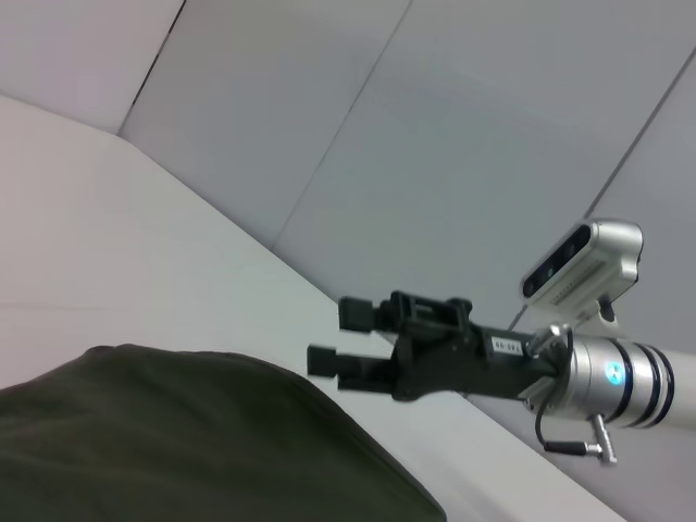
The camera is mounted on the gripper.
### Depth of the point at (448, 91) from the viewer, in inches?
Roughly 36.4 in from the viewpoint.

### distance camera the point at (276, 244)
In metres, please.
Depth: 1.033 m.

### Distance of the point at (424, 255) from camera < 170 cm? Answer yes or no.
yes

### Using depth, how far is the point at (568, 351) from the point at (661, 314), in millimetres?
Best guess: 418 mm.

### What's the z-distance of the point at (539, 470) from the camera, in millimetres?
It's 778 mm away.

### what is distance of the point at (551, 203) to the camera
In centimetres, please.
Its depth is about 85.8 cm.

